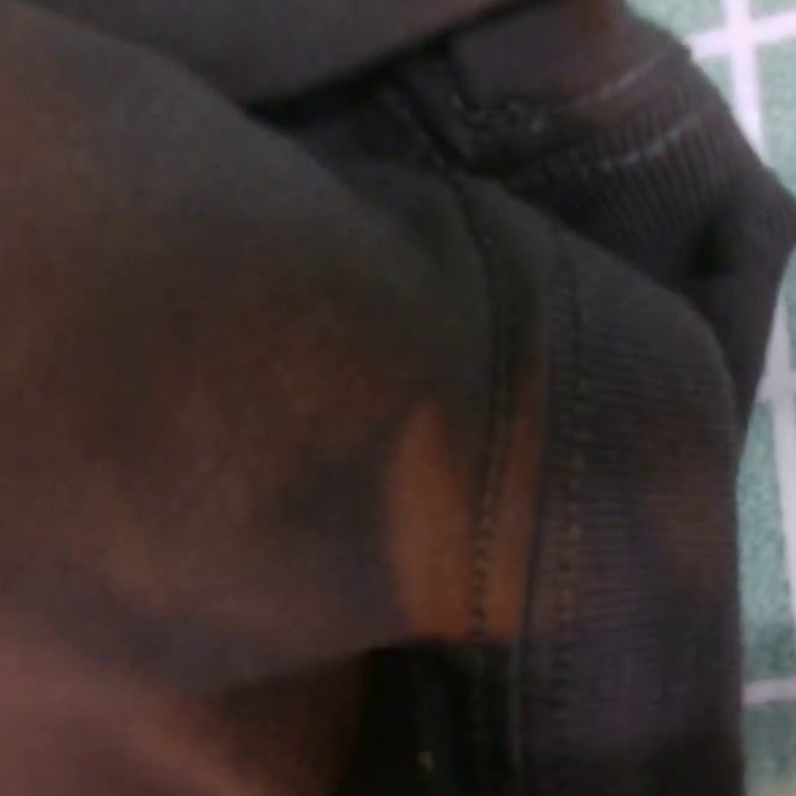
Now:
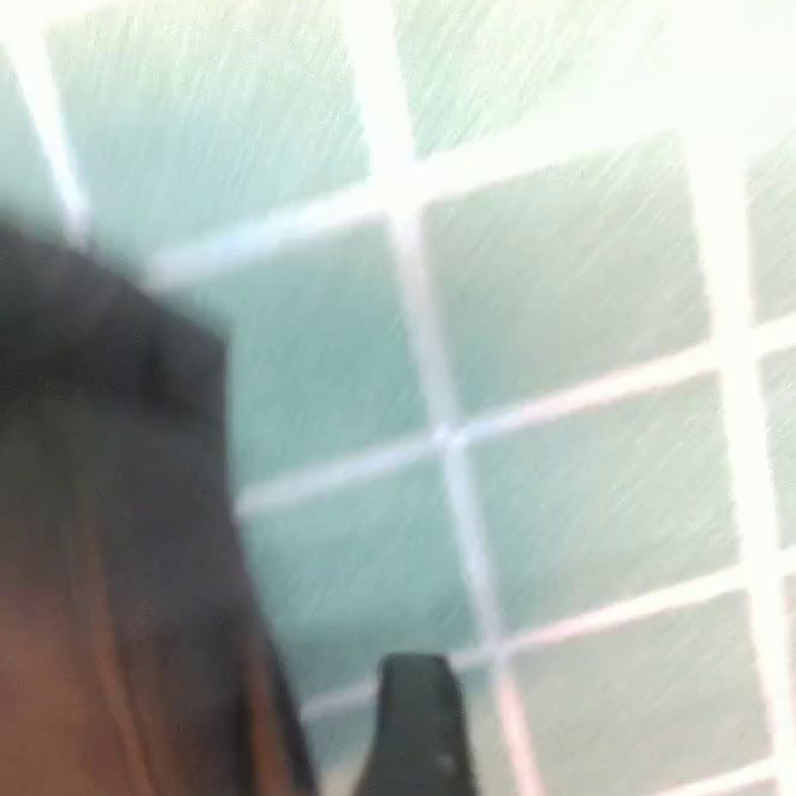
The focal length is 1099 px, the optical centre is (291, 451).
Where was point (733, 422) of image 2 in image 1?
out of view
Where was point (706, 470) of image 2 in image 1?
out of view
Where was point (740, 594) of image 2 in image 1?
out of view
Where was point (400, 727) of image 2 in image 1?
on the gripper
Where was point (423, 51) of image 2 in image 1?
out of view
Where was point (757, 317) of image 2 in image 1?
out of view
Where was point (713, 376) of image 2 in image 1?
out of view
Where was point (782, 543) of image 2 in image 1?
out of view
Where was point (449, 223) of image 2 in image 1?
out of view
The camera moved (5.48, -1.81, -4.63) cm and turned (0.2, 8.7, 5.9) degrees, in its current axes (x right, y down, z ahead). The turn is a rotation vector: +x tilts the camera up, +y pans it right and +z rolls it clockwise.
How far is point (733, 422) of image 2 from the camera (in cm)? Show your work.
In image 1: out of view, so can't triangulate
Depth ~ 18.5 cm
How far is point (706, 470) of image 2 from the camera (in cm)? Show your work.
In image 1: out of view, so can't triangulate
Depth ~ 18.6 cm
